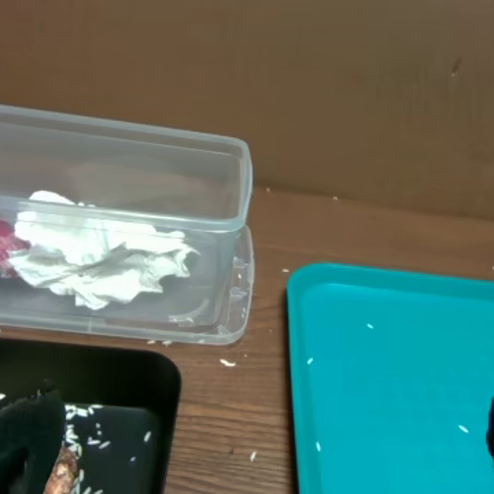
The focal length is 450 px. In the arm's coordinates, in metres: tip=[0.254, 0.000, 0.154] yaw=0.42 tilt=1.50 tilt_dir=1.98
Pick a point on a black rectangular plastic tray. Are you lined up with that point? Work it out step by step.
Black rectangular plastic tray: pixel (126, 379)
Going straight down, the gripper lands: below the picture
Offset right in the picture ~ -0.068 m
Offset up in the picture ~ 0.127 m
Picture right, in the arm's axes = (cos(yaw), sin(yaw)) = (cos(0.42), sin(0.42)) = (0.913, 0.408)
Picture up, in the arm's axes = (-sin(yaw), cos(yaw)) = (-0.408, 0.913)
Move = offset right * picture right + offset up * picture up = -0.068 * (0.913, 0.408) + 0.127 * (-0.408, 0.913) = (-0.114, 0.088) m
Target = tip + move = (0.254, 0.000) + (-0.114, 0.088) = (0.140, 0.088) m
Length of the move = sqrt((-0.114)**2 + 0.088**2) = 0.144 m
Lined up (within 0.02 m)? 0.144 >= 0.02, so no
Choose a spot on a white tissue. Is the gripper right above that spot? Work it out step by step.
White tissue: pixel (102, 261)
Going straight down, the gripper lands: below the picture
Offset right in the picture ~ -0.111 m
Offset up in the picture ~ 0.208 m
Picture right, in the arm's axes = (cos(yaw), sin(yaw)) = (cos(0.42), sin(0.42)) = (0.913, 0.408)
Picture up, in the arm's axes = (-sin(yaw), cos(yaw)) = (-0.408, 0.913)
Move = offset right * picture right + offset up * picture up = -0.111 * (0.913, 0.408) + 0.208 * (-0.408, 0.913) = (-0.186, 0.145) m
Target = tip + move = (0.254, 0.000) + (-0.186, 0.145) = (0.068, 0.145) m
Length of the move = sqrt((-0.186)**2 + 0.145**2) = 0.236 m
Lined up (within 0.02 m)? 0.236 >= 0.02, so no
